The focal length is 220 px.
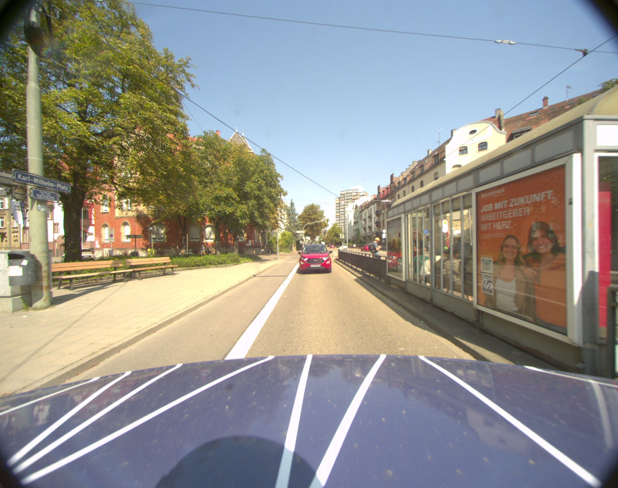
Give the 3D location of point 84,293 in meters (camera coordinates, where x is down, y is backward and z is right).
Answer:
(1.51, -7.04, -7.34)

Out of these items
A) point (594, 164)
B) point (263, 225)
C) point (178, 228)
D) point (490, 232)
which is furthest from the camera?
point (178, 228)

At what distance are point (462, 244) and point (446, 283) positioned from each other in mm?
1006

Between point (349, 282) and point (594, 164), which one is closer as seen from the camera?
point (594, 164)

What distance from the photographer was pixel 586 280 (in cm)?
202

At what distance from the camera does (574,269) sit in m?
2.05

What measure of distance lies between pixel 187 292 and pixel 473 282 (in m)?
8.04

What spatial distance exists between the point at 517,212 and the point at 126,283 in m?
11.8

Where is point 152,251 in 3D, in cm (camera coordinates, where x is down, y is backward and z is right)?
(58, -2485, -1806)

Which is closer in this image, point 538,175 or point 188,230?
point 538,175

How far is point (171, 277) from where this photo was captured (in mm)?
10496

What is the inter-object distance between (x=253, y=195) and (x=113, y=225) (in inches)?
939

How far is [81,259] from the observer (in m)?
11.7

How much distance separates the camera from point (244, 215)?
17.0 m

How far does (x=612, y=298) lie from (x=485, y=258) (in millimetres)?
1125

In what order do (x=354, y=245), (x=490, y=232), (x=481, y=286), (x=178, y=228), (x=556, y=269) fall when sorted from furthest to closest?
(x=354, y=245), (x=178, y=228), (x=481, y=286), (x=490, y=232), (x=556, y=269)

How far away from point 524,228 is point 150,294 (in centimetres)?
917

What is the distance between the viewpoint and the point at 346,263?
52.6ft

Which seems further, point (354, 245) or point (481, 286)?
point (354, 245)

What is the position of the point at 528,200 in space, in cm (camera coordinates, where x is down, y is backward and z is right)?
(-53, -250, 252)

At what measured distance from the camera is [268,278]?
11.3 meters

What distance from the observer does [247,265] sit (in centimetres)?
1725

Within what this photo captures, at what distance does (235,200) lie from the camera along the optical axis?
776 inches
